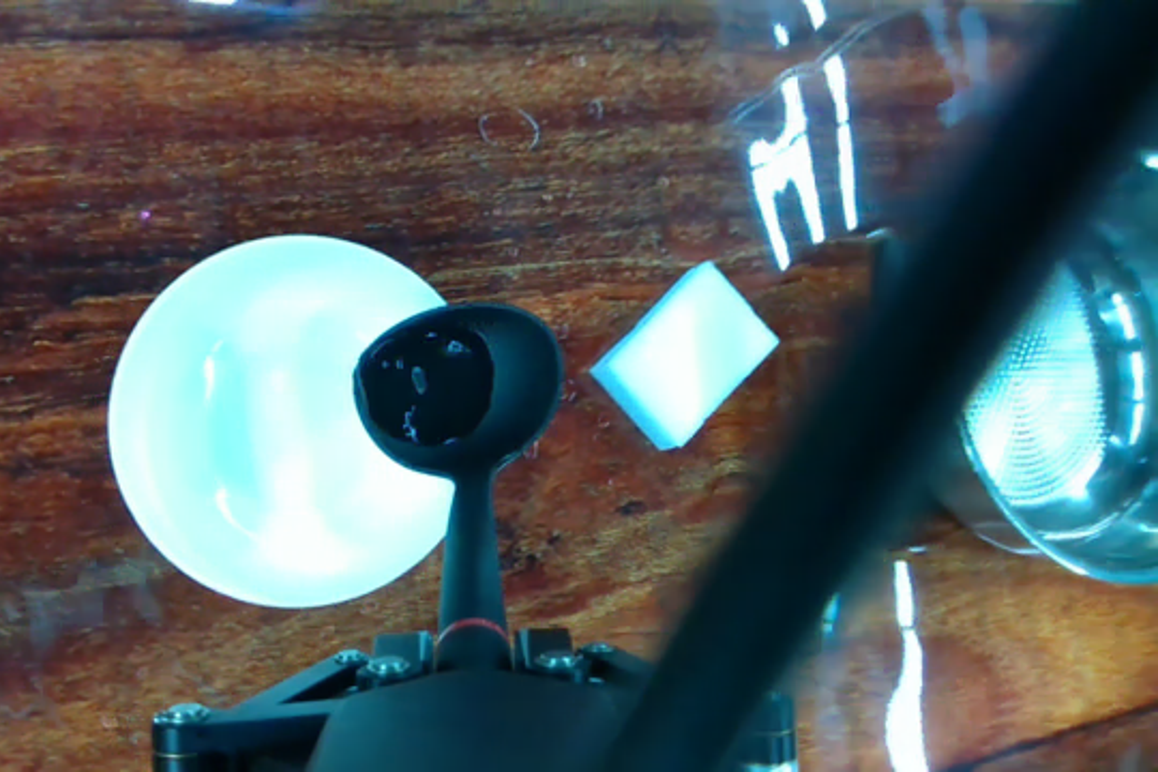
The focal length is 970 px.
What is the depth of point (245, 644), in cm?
53.7
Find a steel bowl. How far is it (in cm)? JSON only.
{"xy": [1073, 408], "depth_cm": 70.8}
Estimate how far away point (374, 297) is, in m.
0.515
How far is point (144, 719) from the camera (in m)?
0.519
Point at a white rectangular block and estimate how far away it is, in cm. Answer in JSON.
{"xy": [683, 352], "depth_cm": 60.1}
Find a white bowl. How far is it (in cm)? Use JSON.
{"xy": [249, 429], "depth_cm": 53.9}
